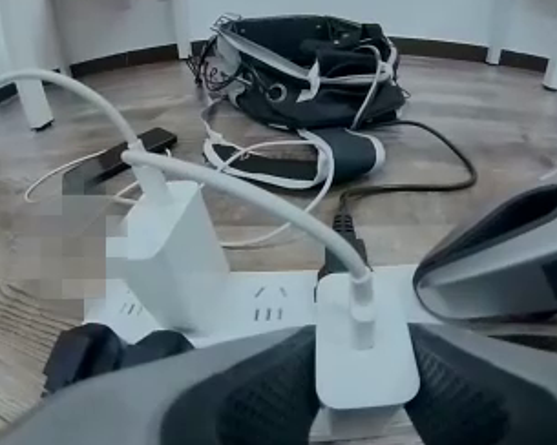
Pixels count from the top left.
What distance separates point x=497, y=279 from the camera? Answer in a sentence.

The range from the camera to point x=497, y=279 is 3.5 inches.

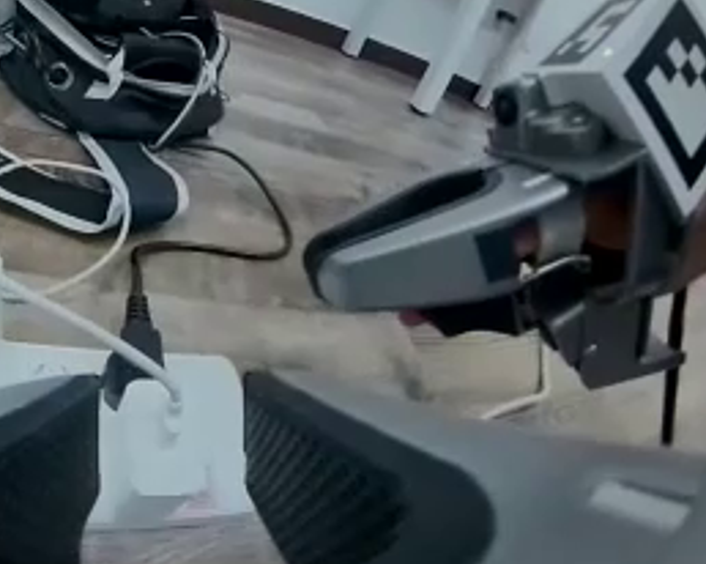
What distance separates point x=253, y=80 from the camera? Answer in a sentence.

The range from the camera to point x=253, y=80 is 29.7 inches.

